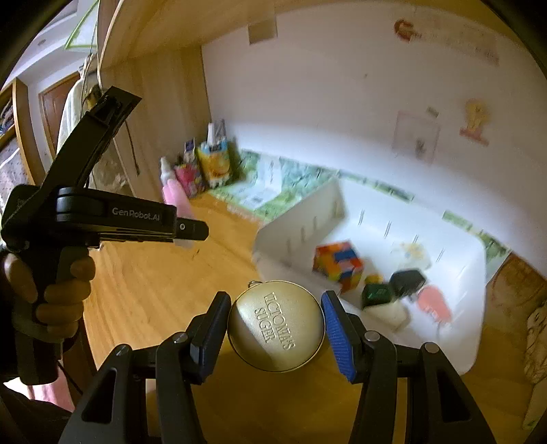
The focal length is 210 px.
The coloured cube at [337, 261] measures 7.6 centimetres across.
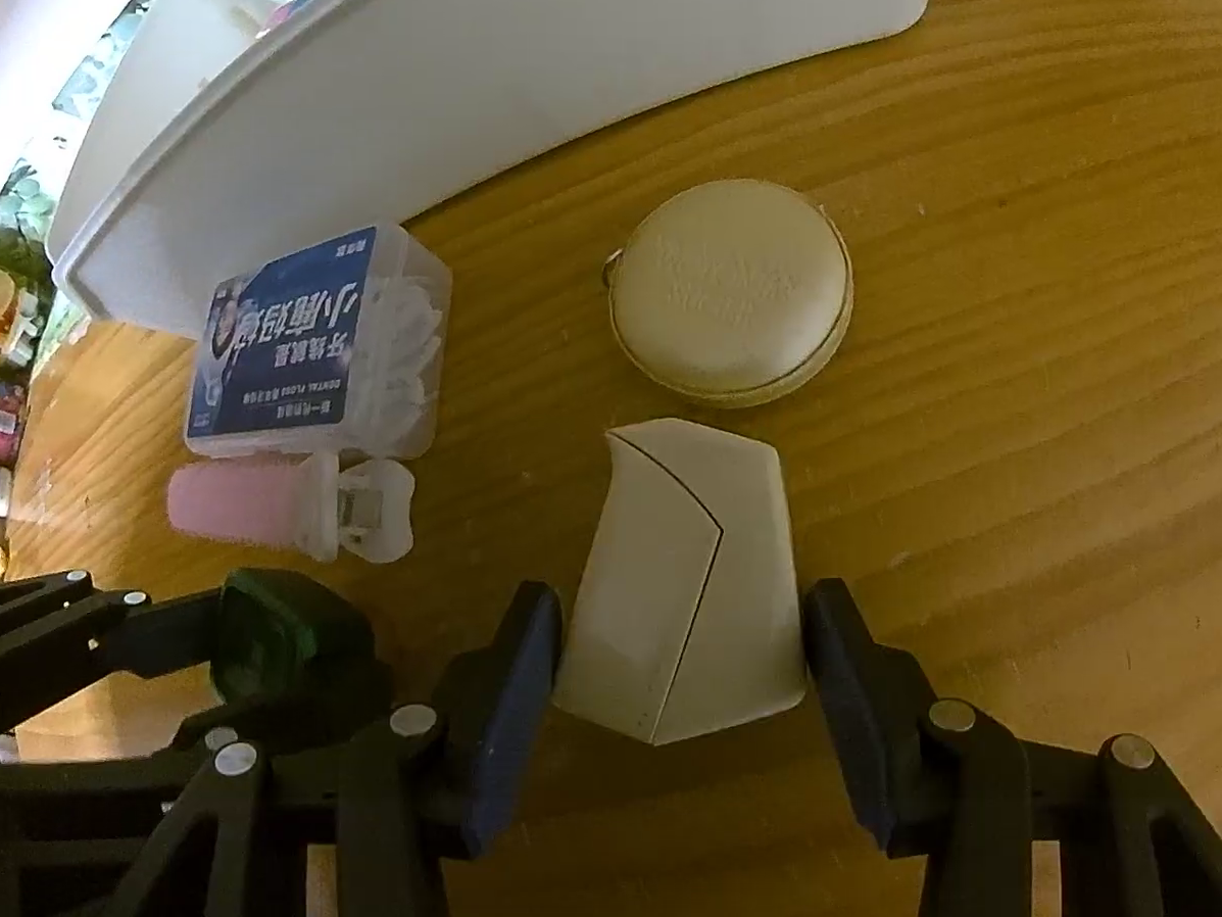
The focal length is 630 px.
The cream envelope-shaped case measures 3.8 centimetres across.
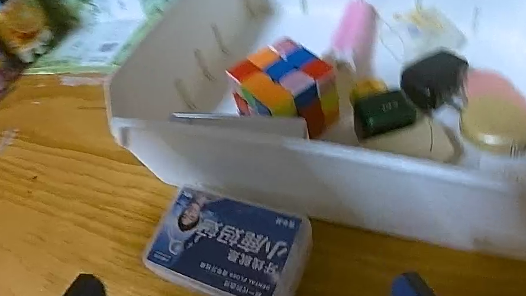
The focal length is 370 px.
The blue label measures 5.1 centimetres across.
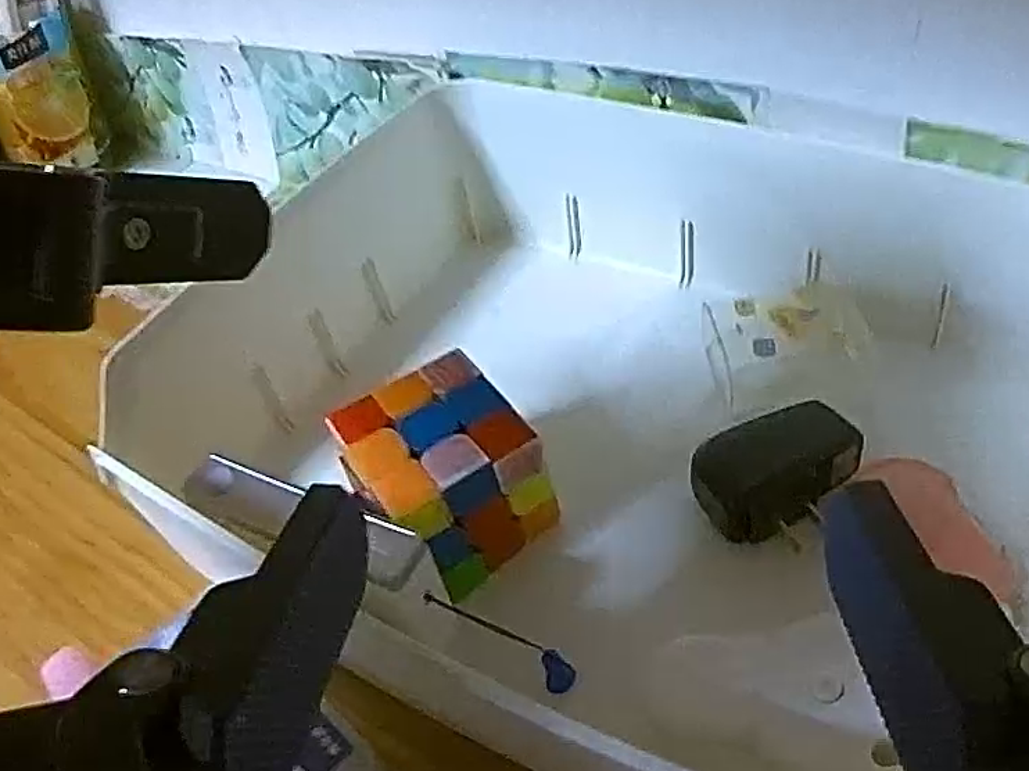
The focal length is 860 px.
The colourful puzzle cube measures 7.4 centimetres across.
